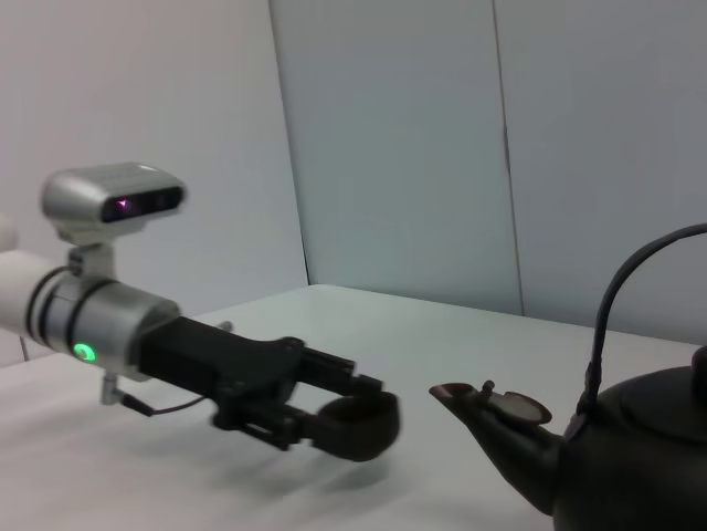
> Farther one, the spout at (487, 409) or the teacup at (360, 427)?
That's the teacup.
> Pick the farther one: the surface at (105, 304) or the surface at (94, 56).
Farther: the surface at (94, 56)
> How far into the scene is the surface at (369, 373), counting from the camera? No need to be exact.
Around 61cm.
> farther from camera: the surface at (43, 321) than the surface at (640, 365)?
no
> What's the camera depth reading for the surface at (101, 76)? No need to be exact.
Depth: 81cm.
